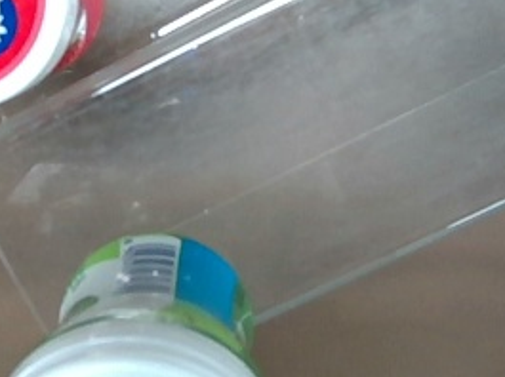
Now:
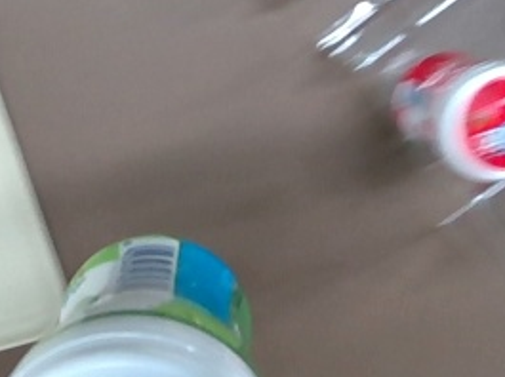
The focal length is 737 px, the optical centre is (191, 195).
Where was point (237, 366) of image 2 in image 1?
moved
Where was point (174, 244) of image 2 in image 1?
moved
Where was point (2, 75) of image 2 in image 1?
out of view
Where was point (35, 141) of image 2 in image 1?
out of view
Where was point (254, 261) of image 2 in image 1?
out of view
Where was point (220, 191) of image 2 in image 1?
out of view
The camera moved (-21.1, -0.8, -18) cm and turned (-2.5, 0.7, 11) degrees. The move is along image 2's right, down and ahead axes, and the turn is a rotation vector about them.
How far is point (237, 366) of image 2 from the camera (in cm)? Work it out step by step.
Same point in image 1: it moved, so can't triangulate
Depth: about 13.6 cm
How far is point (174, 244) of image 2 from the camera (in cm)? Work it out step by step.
Same point in image 1: it moved, so can't triangulate
Depth: about 19.8 cm
